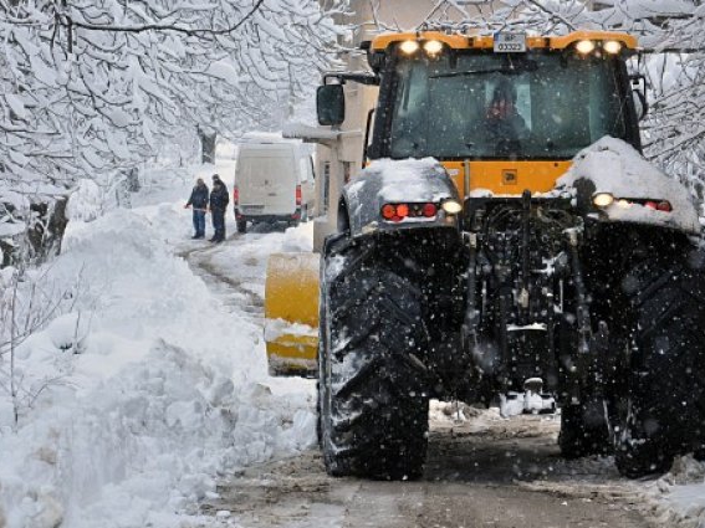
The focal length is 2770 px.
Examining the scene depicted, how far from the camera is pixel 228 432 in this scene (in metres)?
17.2

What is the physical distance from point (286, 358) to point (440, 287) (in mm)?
5898

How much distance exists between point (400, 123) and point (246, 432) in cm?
250

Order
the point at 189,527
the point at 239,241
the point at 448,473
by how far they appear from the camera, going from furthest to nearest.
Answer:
the point at 239,241
the point at 448,473
the point at 189,527

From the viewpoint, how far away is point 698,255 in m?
14.2

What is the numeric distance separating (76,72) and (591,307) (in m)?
4.90

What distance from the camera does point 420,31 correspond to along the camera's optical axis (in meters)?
16.0

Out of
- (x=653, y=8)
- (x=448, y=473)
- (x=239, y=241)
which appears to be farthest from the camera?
(x=239, y=241)

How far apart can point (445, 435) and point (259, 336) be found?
13420 millimetres

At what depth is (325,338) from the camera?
15617mm

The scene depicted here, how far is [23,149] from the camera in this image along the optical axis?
1751 cm

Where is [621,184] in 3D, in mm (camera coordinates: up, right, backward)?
(395, 1333, -13739)

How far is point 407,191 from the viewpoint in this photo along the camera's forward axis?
13.9 metres

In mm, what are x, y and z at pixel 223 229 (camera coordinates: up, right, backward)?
(918, -3409, -72926)

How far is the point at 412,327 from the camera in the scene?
45.8ft

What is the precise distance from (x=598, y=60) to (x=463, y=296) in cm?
234

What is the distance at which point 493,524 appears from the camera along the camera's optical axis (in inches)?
480

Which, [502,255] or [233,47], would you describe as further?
[233,47]

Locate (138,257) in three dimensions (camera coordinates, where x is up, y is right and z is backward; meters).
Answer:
(0.11, -3.66, -47.30)

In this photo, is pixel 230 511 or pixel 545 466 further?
pixel 545 466

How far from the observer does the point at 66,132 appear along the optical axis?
21.6m

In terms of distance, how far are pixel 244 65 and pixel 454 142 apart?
15135mm

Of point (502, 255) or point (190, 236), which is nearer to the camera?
point (502, 255)
